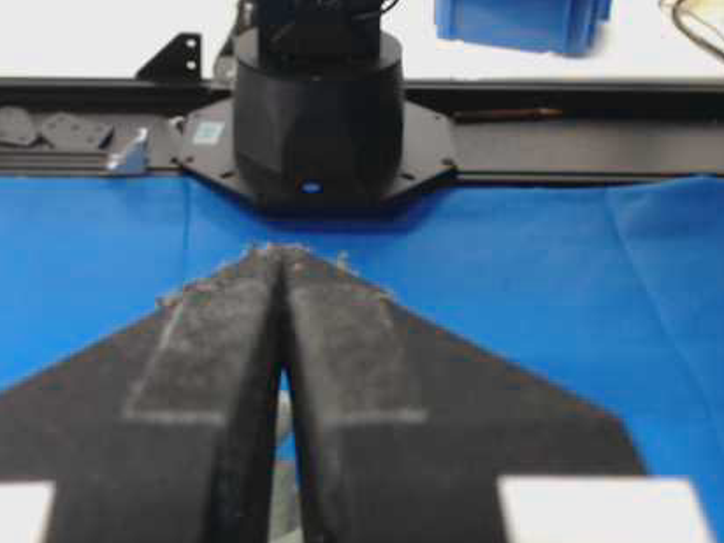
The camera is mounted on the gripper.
What's the spatial distance between the surface at column 506, row 11 and the surface at column 663, row 376?
a) 863mm b) 1363mm c) 2153mm d) 546mm
=> d) 546mm
What's the spatial distance between the surface at column 638, row 227 and the surface at column 215, row 180?
a) 281mm b) 475mm
=> a) 281mm
What's the spatial distance between the surface at column 412, row 201 and the surface at column 624, row 308?
a) 75mm b) 161mm c) 51mm d) 110mm
=> b) 161mm
Estimate how far from the lens the surface at column 448, row 195 is.
a) 787mm b) 368mm
=> a) 787mm
which of the surface at column 663, row 376 and the surface at column 412, row 201 does the camera see from farther away
a) the surface at column 663, row 376 b) the surface at column 412, row 201
=> b) the surface at column 412, row 201
Looking at this photo, what's the depth of the surface at column 215, row 180?
a) 753mm b) 1104mm c) 513mm
=> a) 753mm
Are the camera and the surface at column 624, row 308 separated by more than 350mm?
a) No b) Yes
=> b) Yes
Which is nearer to us in this shot, the surface at column 506, row 11 or the surface at column 638, row 227?
a) the surface at column 638, row 227 b) the surface at column 506, row 11
=> a) the surface at column 638, row 227
